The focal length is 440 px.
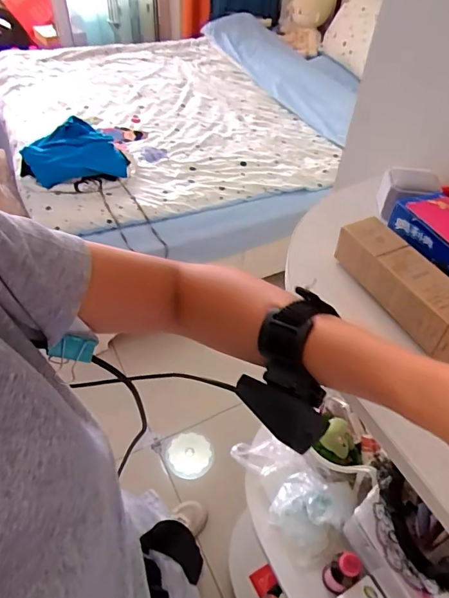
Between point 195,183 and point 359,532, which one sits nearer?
point 359,532

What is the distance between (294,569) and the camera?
0.690 metres

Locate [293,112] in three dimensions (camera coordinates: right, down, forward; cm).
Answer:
(33.7, -91.6, 216.2)

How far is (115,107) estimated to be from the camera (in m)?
2.087

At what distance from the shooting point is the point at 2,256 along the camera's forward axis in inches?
10.20

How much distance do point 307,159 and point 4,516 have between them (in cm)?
181.5

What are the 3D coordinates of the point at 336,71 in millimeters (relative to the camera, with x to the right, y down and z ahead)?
(616, -1251, 2411)

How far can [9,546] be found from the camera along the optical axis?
0.203 m

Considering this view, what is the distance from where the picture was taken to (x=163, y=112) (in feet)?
6.811

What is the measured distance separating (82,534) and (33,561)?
0.135 feet

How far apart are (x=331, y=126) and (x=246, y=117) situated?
15.95 inches

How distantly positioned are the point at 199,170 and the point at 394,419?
1.544 metres

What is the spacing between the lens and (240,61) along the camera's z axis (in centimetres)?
258.7

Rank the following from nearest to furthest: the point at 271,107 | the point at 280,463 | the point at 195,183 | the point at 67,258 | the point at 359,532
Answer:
the point at 67,258, the point at 359,532, the point at 280,463, the point at 195,183, the point at 271,107

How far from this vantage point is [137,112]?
2.086 meters

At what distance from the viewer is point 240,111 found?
2.145 meters

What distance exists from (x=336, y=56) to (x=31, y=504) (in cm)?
272.2

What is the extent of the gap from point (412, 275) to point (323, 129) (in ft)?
6.164

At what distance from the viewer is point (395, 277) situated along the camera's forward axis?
359 millimetres

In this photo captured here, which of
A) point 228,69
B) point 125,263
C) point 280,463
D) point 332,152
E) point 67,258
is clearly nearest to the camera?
point 67,258

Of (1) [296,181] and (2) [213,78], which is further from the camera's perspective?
(2) [213,78]

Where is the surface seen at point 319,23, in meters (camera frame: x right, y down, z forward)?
(0.539, -1.565, 2.495)

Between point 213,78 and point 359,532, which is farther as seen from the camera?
point 213,78
